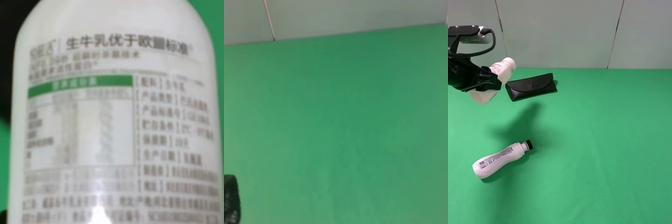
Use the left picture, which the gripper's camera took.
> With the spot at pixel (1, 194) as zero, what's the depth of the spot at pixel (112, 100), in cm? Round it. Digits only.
-10
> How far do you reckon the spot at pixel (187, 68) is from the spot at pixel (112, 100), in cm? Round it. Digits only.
2
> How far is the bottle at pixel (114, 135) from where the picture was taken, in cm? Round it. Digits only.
9
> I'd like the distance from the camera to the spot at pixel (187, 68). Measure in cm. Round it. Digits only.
10
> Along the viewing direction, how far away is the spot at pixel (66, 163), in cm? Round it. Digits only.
9
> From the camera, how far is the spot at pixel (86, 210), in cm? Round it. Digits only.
9
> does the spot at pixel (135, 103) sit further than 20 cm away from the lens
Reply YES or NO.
NO.
